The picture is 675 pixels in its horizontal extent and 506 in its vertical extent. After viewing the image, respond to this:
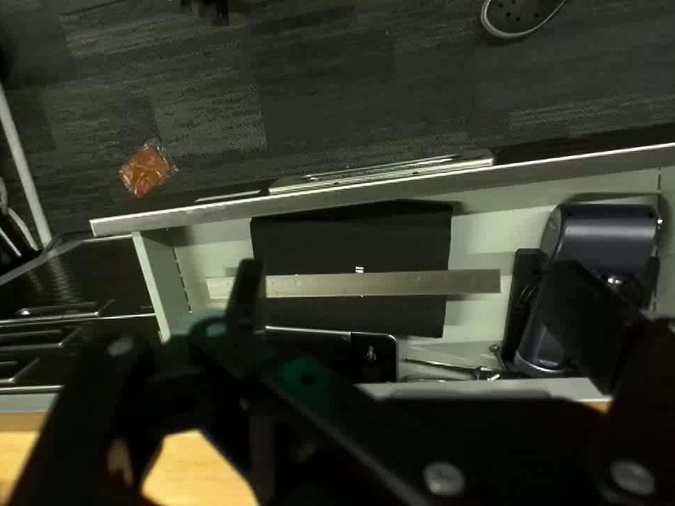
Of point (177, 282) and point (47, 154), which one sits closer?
point (177, 282)

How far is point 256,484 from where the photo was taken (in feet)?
0.33

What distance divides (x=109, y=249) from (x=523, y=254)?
1.17 meters

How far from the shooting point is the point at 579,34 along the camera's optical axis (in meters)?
1.23

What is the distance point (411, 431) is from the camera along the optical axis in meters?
0.07

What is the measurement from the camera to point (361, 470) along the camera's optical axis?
0.07 m

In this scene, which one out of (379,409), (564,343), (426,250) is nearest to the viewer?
(379,409)

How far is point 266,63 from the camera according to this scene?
4.581 ft

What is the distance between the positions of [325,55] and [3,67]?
1.00 metres

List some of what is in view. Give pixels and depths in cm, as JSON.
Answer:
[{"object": "metal ruler", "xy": [354, 283], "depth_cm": 55.7}, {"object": "drawer", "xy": [396, 187], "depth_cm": 50.2}, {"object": "black case", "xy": [347, 239], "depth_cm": 53.7}]

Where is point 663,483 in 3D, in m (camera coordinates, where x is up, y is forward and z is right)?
(-0.030, 0.069, 0.042)

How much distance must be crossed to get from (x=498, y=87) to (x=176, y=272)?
3.320ft

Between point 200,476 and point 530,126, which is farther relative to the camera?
point 530,126

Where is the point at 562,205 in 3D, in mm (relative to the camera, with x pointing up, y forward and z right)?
(46, 505, 215)

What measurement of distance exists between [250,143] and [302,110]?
0.18m

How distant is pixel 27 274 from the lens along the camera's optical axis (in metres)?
1.25

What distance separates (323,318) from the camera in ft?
1.96

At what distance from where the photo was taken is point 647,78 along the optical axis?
1231mm
